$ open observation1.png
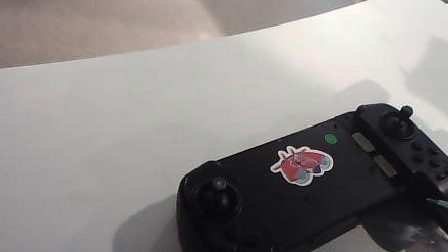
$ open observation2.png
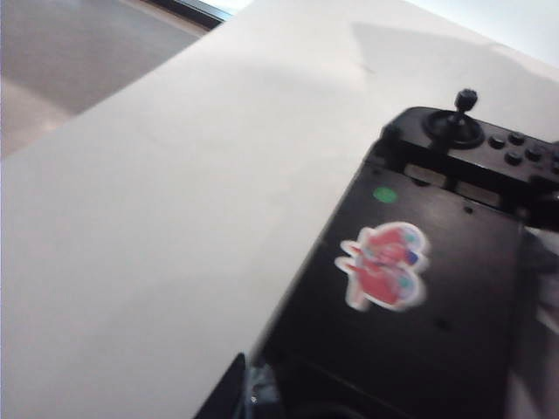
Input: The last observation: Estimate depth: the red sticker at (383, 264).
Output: Approx. 16.0 centimeters
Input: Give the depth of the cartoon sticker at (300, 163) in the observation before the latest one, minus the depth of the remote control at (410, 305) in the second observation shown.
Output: 20.4 centimeters
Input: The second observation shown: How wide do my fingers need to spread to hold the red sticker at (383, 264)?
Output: Approx. 3.8 centimeters
